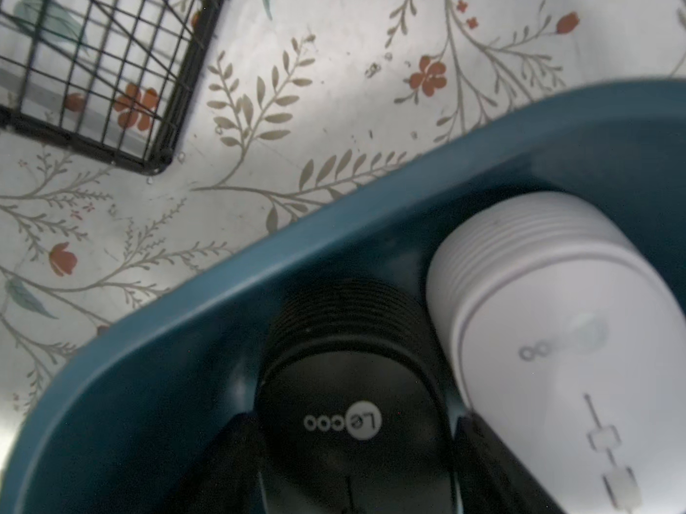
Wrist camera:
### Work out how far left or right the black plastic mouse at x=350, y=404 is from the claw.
0.3 cm to the left

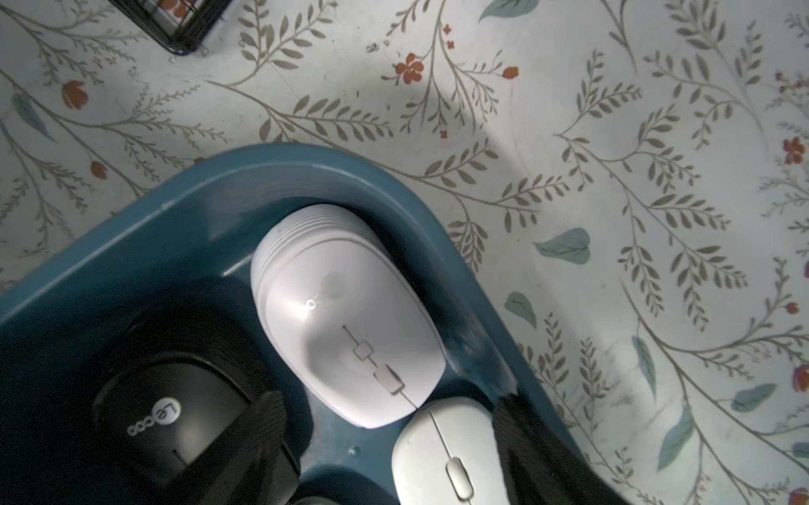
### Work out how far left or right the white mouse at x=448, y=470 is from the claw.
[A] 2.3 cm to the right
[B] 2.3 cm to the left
A

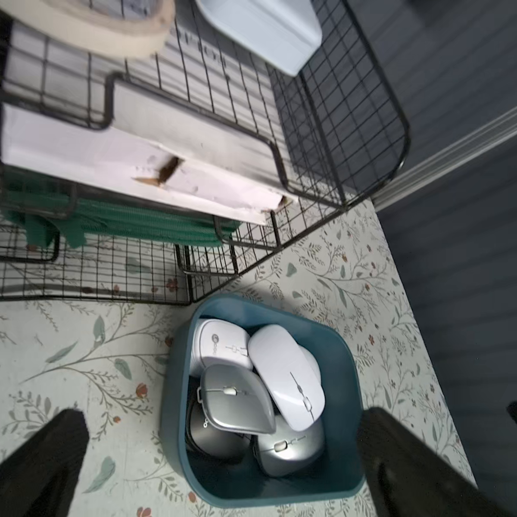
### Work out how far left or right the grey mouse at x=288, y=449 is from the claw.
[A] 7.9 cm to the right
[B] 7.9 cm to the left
A

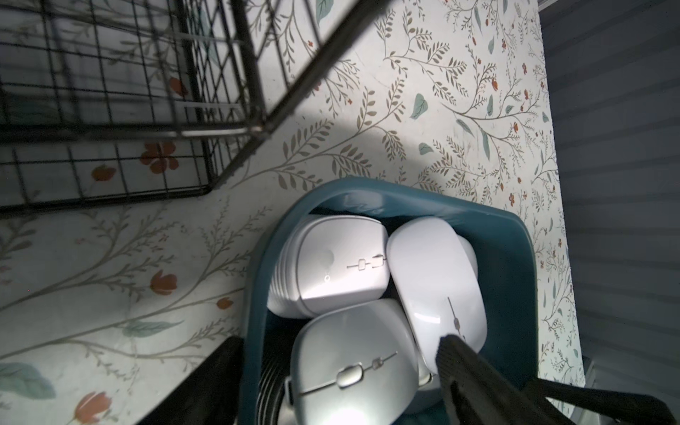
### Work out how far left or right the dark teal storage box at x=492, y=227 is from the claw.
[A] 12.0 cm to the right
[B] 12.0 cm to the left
A

